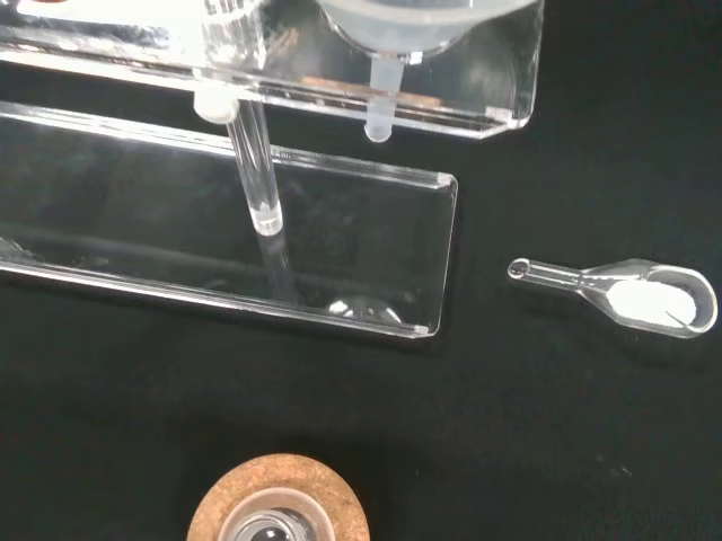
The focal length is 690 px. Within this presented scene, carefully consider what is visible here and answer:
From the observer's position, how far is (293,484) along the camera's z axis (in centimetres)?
30.3

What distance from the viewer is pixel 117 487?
0.324m

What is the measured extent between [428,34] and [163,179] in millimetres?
244

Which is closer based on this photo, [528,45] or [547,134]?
[528,45]

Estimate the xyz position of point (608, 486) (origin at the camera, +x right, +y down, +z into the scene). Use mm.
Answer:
(117, 103, 334)

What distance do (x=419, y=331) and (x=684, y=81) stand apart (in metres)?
0.230

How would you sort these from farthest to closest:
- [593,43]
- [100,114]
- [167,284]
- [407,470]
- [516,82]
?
[593,43]
[100,114]
[167,284]
[407,470]
[516,82]

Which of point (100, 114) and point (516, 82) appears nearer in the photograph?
point (516, 82)

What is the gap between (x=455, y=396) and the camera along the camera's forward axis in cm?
34.6

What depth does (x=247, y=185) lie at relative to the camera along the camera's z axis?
12.42 inches

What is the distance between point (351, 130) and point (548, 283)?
5.57 inches

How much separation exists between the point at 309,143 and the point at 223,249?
8.0cm

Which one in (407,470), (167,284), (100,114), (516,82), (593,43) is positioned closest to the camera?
(516,82)

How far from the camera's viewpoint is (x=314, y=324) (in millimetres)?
356

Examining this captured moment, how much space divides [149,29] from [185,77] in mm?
18

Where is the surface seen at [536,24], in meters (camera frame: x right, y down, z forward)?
(0.050, -0.072, 0.202)

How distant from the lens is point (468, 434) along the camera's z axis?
0.340 meters

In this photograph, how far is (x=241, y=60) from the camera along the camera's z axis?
0.200 metres

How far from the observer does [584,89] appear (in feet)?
1.366

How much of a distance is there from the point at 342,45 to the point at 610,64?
0.279m

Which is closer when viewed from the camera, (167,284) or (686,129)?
(167,284)

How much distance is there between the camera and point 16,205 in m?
0.373

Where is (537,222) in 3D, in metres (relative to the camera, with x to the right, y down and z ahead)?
(0.096, -0.027, 0.383)
